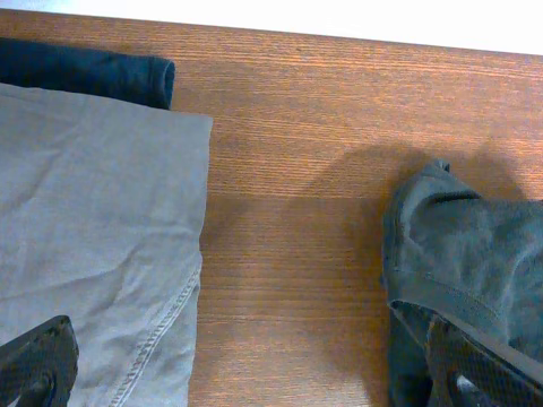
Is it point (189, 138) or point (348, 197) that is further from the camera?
point (348, 197)

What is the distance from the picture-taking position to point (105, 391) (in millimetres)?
194

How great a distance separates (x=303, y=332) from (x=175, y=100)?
0.222 m

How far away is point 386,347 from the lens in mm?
321

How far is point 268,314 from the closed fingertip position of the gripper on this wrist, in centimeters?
21.6

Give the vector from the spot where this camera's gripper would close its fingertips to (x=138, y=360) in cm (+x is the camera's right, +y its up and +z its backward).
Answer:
(-7.0, -5.4, -10.7)

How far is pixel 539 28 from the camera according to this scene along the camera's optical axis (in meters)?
0.337

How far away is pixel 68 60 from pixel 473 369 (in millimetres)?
313

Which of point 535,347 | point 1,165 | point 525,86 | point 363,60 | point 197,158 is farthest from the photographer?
point 525,86

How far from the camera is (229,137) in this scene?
31.0 cm

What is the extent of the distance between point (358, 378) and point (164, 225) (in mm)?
215

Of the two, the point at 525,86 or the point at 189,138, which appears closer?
the point at 189,138

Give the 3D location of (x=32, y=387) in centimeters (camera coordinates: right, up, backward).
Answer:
(-5.1, -3.9, -7.5)

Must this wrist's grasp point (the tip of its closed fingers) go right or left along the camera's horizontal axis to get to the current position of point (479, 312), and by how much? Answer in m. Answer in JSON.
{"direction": "right", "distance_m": 0.150}

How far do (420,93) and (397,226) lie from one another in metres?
0.148

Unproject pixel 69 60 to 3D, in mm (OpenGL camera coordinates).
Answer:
(-155, 110, -273)

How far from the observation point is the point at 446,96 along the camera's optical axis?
0.357m

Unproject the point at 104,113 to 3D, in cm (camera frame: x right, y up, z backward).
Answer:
(-10.3, 5.6, -22.2)

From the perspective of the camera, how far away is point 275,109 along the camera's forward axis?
1.052 ft

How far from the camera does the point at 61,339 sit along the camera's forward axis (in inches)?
3.37

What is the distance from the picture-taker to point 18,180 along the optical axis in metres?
0.195

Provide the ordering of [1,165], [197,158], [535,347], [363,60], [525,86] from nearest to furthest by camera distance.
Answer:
[1,165] → [197,158] → [535,347] → [363,60] → [525,86]

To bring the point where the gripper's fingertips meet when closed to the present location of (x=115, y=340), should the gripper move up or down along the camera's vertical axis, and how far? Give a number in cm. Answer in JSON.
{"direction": "down", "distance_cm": 4.2}

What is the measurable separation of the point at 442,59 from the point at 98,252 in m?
0.348

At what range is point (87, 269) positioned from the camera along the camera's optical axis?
0.656ft

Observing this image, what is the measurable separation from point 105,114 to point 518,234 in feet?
0.987

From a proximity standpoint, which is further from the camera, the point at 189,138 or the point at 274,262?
the point at 274,262
